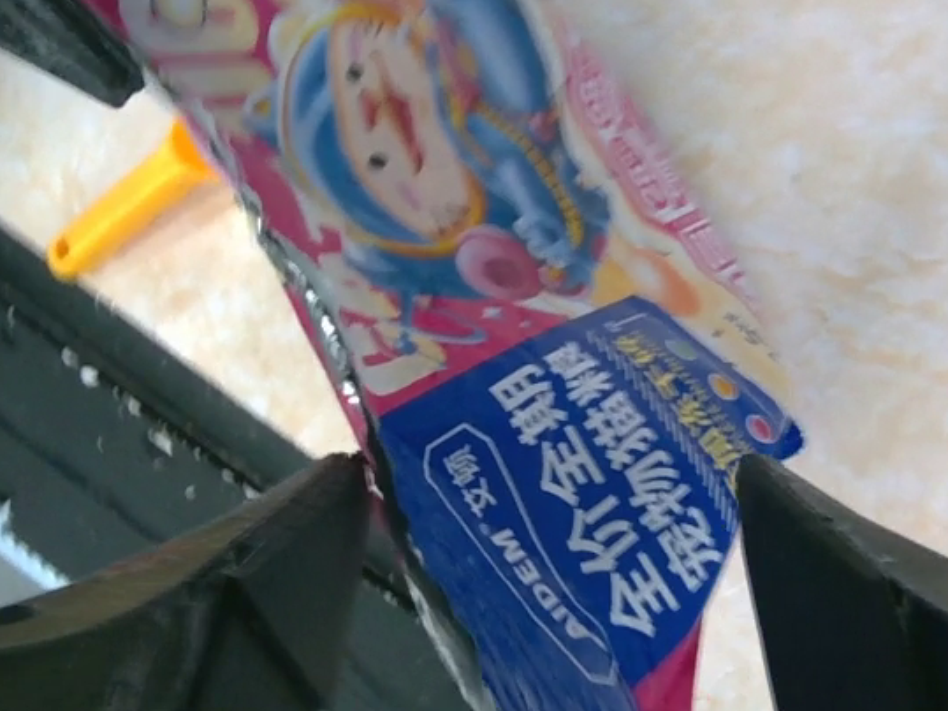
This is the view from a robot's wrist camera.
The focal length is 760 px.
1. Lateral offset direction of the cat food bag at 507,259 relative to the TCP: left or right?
Left, as far as I can tell.
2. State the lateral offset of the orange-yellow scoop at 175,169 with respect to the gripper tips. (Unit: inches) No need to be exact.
About 8 in to the left.
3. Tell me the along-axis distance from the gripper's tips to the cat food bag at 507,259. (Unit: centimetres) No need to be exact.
10 cm more.
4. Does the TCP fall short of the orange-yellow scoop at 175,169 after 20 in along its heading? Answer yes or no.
No.
